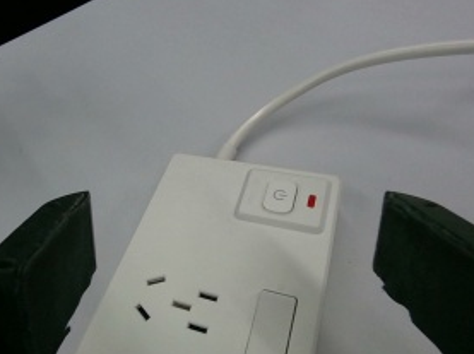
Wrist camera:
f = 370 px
(1) If you listed the objects in the order a Hebrew reader scans a line, which comes first, the power strip seen at (206, 320) or the power button seen at (278, 202)?
Solution: the power button
(2) Which side of the power strip seen at (206, 320), left or right as the camera sees it, would you poke so that it slides closer to the power button seen at (278, 202)?
Solution: left
